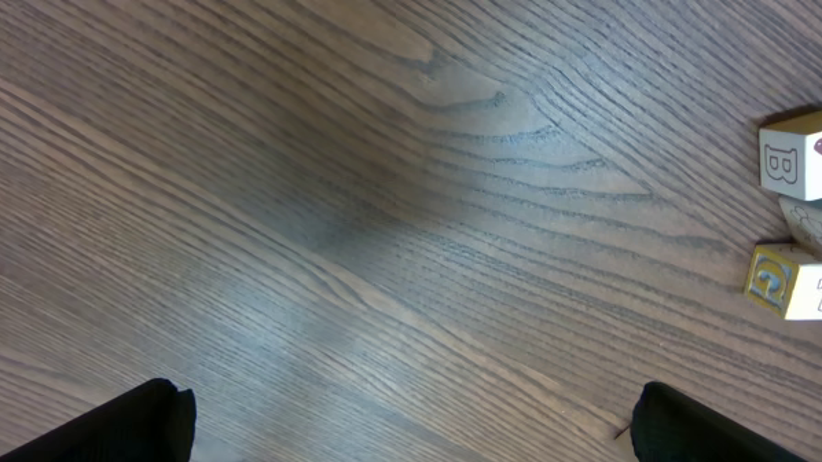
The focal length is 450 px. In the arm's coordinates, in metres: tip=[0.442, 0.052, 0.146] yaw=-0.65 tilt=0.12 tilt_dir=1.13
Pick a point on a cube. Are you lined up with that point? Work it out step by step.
Cube: pixel (797, 142)
Spot straight below the gripper: (403, 215)
Error right in the image ≈ 0.172 m
Error up in the image ≈ 0.045 m
Image right, in the arm's axes = (cos(yaw), sin(yaw)) = (cos(-0.65), sin(-0.65)) = (0.796, -0.605)
Image up, in the arm's axes = (-sin(yaw), cos(yaw)) = (0.605, 0.796)
Move = error right × image right + error up × image up = 0.172 × (0.796, -0.605) + 0.045 × (0.605, 0.796) = (0.164, -0.068) m
Target = tip + move = (0.442, 0.052) + (0.164, -0.068) = (0.606, -0.016) m
Distance to move = √(0.164² + (-0.068)²) = 0.178 m
Lined up (within 0.02 m)? 0.178 ≥ 0.02, so no
